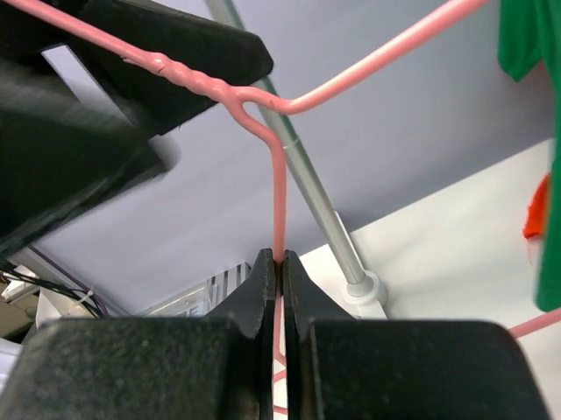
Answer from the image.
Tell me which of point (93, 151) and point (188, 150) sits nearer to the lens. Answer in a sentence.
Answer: Point (93, 151) is closer.
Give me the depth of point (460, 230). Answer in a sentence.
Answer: Its depth is about 47.6cm.
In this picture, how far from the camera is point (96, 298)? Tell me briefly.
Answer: Roughly 67.1cm.
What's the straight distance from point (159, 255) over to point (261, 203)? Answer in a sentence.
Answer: That's roughly 22.2cm.
